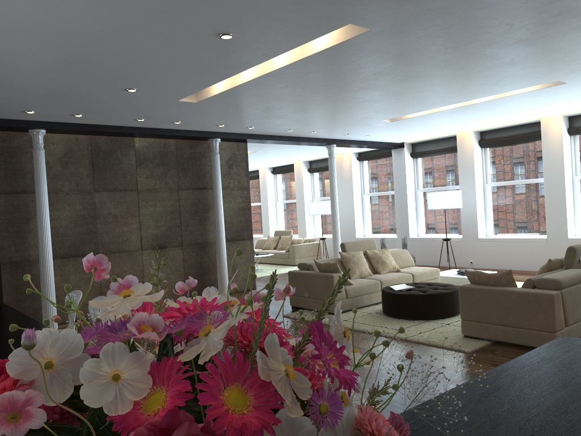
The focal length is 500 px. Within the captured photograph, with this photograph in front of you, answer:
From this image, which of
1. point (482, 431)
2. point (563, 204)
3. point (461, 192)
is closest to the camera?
point (482, 431)

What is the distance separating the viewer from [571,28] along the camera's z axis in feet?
14.8

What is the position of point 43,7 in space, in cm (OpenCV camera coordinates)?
(-167, -143, 341)

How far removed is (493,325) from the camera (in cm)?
521

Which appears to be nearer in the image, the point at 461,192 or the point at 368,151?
the point at 461,192

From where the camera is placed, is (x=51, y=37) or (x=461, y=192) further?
(x=461, y=192)

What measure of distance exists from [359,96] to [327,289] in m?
2.69

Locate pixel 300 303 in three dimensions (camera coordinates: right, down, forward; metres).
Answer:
(0.15, 1.29, 7.58)

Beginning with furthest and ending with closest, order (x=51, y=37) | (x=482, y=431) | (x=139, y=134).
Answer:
(x=139, y=134) > (x=51, y=37) > (x=482, y=431)

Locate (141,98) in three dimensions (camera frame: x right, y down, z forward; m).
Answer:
(-1.82, -1.46, 6.15)

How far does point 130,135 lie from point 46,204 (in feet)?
5.67

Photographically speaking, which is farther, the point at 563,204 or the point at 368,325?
the point at 563,204

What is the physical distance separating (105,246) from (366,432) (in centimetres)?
818

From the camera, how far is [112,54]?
446 cm

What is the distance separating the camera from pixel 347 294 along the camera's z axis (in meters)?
7.19

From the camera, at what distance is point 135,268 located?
330 inches

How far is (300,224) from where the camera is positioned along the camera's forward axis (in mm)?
15519

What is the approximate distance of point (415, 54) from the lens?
16.4ft

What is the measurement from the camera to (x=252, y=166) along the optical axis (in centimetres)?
1607

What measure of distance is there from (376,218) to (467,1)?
394 inches

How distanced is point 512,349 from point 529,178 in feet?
21.0

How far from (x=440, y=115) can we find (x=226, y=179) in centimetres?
402

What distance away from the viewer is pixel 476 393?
151 centimetres
